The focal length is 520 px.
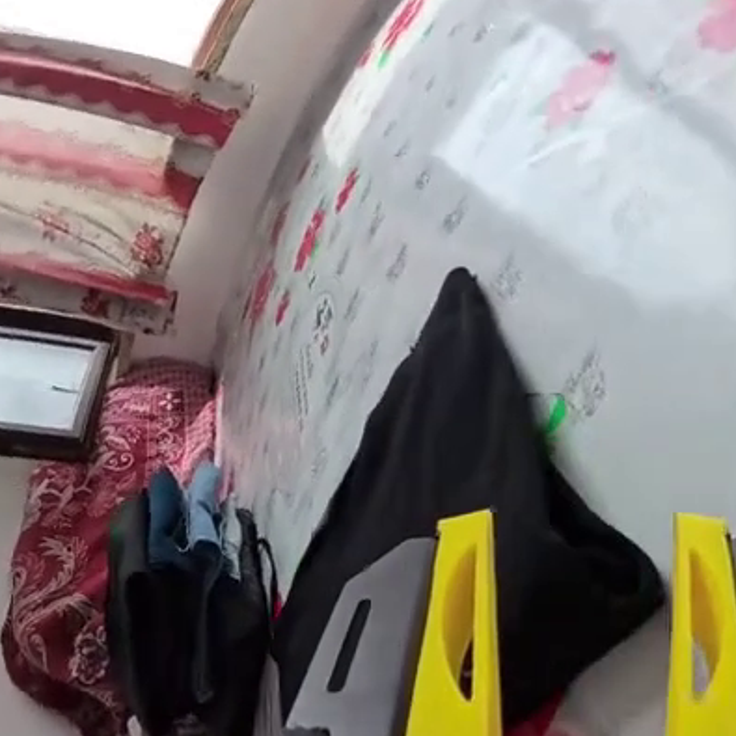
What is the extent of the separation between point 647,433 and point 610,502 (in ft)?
0.127

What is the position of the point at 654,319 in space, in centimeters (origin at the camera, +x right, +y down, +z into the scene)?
(13.8, -3.1, 23.7)

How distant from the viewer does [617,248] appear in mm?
278

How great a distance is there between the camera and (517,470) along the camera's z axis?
0.879ft

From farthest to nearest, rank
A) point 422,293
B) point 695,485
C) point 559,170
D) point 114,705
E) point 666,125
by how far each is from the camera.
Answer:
point 114,705, point 422,293, point 559,170, point 666,125, point 695,485

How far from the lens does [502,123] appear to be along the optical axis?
0.469m

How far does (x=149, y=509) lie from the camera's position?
31.54 inches

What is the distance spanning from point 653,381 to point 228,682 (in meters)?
0.813

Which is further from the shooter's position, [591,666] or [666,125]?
[666,125]

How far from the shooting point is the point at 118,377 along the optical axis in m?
1.888

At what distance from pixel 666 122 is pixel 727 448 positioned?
211mm

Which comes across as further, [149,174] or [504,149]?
[149,174]

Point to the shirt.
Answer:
(461,474)

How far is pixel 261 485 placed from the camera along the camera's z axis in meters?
0.955

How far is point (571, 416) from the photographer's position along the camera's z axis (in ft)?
0.890

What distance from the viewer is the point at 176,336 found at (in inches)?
74.63

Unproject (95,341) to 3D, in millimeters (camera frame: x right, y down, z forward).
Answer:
(-1054, -153, 2004)

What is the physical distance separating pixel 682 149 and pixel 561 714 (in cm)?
31.7
